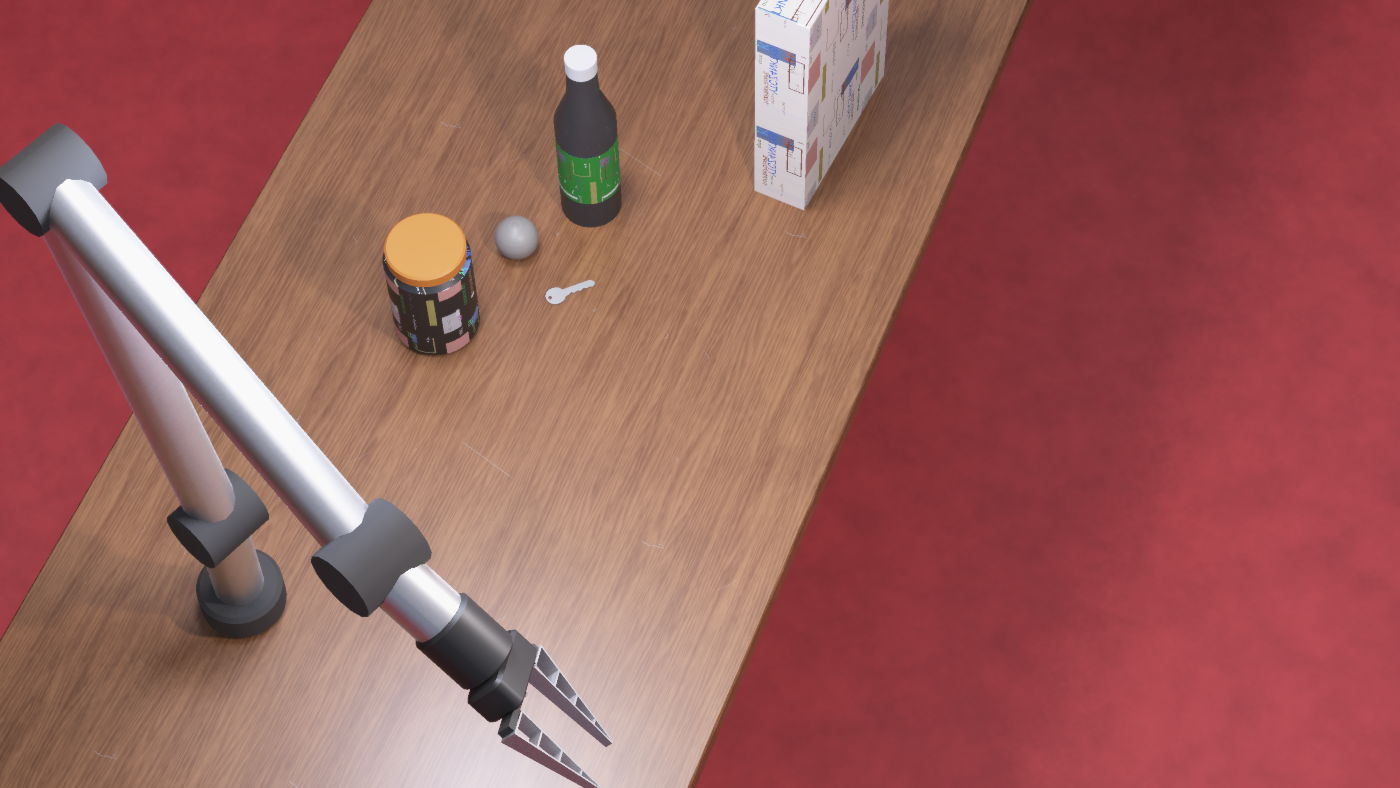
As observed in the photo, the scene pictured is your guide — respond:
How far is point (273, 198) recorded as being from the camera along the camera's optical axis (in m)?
2.877

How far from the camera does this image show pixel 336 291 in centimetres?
281.8

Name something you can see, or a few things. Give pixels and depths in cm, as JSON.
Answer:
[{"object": "bottle", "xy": [587, 144], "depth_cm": 273.7}, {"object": "jar", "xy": [431, 284], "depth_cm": 267.4}]

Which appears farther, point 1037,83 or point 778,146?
point 1037,83

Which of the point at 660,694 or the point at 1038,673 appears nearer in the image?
the point at 660,694

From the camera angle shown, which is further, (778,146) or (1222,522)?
(1222,522)

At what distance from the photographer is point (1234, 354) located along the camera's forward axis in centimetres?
371.7

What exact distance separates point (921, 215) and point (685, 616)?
49.8cm

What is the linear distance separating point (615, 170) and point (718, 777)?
3.005 feet

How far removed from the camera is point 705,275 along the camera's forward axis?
2.823 m

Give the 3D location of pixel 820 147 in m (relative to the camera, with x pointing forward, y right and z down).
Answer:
(2.823, 0.117, -0.240)

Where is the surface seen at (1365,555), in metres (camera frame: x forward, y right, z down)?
(3.562, 0.818, 0.198)

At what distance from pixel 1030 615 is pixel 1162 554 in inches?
7.35

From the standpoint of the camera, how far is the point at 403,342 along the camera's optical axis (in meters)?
2.778

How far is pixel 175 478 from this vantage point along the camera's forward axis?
2.434m

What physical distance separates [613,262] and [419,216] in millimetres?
222

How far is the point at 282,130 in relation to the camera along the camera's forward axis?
12.868 feet

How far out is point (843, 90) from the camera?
2819 millimetres
